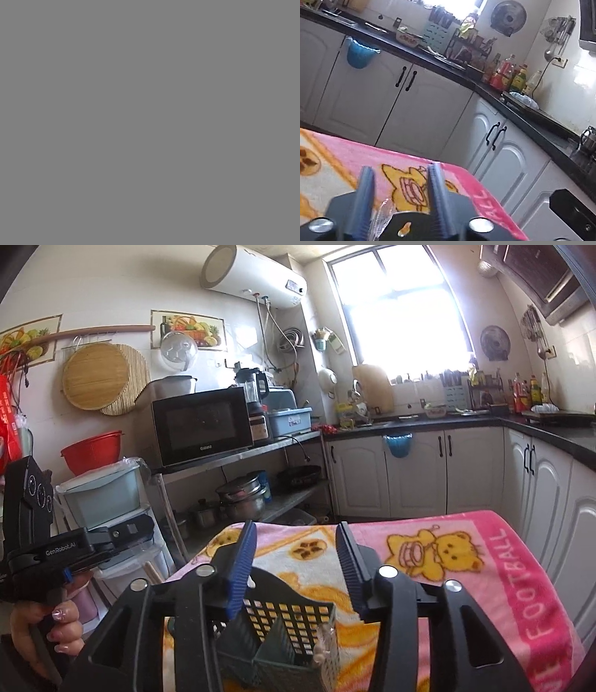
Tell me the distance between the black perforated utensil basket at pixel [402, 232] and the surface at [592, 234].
15.2 cm.
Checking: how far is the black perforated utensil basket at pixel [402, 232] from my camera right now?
21.8 cm.
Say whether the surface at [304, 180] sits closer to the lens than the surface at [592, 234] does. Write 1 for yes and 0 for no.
0
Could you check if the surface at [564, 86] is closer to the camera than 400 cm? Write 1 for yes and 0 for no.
1
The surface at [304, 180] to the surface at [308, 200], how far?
4.8 cm.
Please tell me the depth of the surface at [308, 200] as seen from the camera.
36.0 cm.
